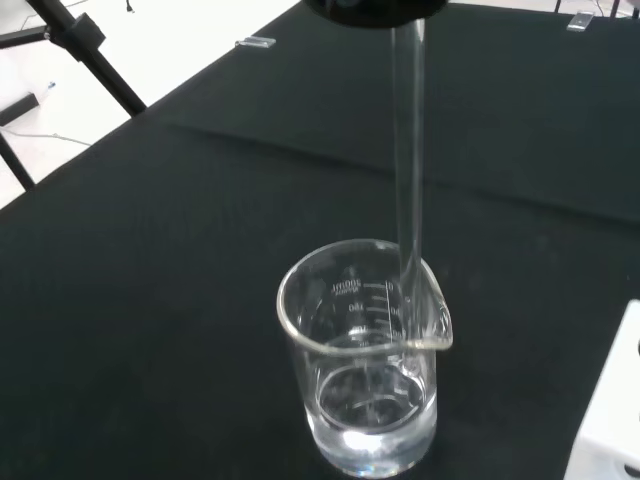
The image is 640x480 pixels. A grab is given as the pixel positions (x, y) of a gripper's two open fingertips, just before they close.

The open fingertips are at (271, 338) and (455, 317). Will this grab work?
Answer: Yes

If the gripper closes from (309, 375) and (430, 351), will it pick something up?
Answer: No

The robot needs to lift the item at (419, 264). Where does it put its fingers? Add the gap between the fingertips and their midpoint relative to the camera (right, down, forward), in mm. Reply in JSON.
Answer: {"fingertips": [[264, 349], [464, 325]], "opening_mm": 89, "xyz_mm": [18, 43, 270]}

